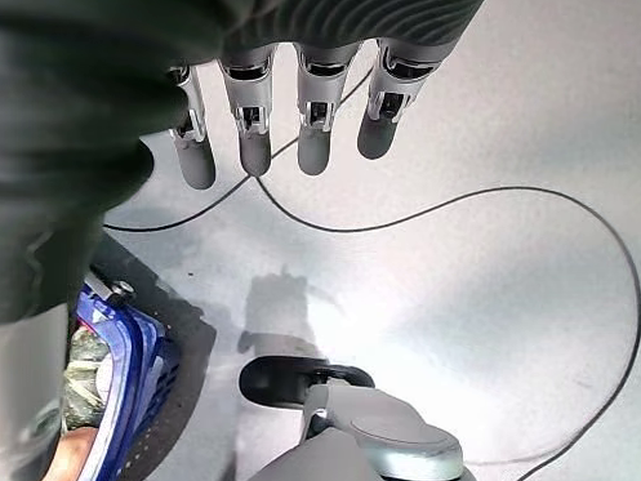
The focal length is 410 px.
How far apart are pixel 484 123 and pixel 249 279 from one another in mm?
438

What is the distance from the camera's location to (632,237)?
648 millimetres

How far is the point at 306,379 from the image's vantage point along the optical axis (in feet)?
1.854

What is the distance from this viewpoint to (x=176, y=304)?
0.612 m

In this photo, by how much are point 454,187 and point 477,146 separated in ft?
0.247

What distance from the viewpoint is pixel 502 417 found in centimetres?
59.7

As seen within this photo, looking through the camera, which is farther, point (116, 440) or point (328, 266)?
point (328, 266)

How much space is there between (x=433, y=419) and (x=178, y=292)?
1.386ft

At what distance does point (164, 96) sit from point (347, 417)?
29.2cm

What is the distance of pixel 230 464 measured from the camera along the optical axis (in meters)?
0.571

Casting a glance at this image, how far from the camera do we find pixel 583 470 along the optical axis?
58.9 cm

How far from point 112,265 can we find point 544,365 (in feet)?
2.172

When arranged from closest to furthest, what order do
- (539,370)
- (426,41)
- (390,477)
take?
(426,41) < (390,477) < (539,370)

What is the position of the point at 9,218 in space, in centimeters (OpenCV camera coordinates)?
(-3.6, -0.3, 4.4)

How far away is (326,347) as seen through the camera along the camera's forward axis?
606 millimetres

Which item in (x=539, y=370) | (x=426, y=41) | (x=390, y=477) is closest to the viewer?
(x=426, y=41)

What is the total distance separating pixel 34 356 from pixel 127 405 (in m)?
0.251

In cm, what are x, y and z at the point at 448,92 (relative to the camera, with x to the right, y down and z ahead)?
(19.9, -23.5, 69.1)

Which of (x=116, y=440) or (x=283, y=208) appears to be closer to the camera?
(x=116, y=440)

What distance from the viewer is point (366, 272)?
628mm

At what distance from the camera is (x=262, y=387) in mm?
566

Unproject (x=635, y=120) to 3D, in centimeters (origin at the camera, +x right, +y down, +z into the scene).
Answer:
(47.0, -17.9, 68.3)

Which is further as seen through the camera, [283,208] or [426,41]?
[283,208]
